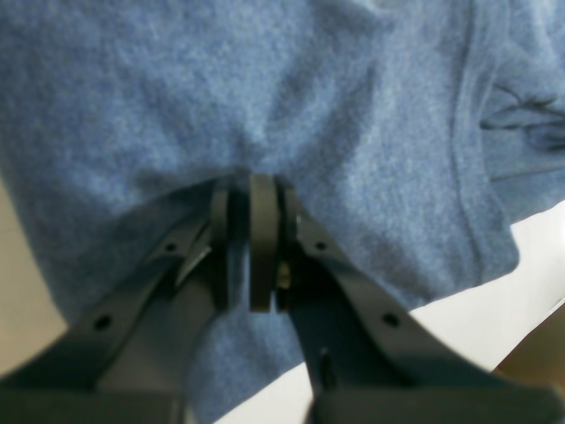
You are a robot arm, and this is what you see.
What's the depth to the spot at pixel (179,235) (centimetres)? 8.9 centimetres.
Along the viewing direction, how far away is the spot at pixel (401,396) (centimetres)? 4.3 centimetres.
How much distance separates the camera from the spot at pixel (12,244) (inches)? 4.3 inches.
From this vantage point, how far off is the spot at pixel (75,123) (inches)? 3.5 inches.
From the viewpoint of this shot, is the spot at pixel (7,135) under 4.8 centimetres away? No.
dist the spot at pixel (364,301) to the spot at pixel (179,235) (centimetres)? 5.2 centimetres.
